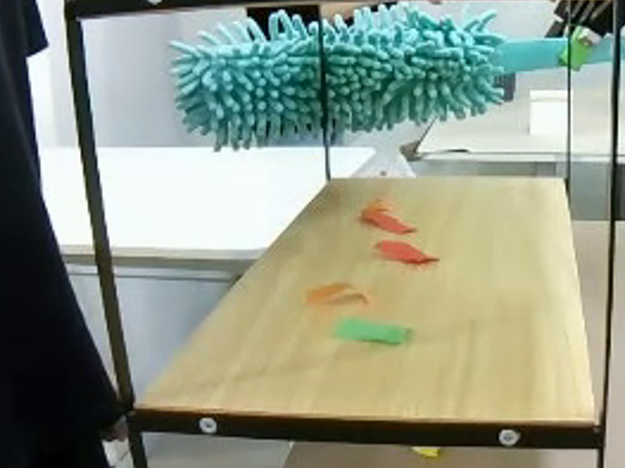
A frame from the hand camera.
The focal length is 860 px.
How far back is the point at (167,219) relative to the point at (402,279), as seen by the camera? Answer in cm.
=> 75.5 cm
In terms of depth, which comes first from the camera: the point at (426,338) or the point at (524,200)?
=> The point at (426,338)
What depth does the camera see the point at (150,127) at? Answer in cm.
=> 243.8 cm
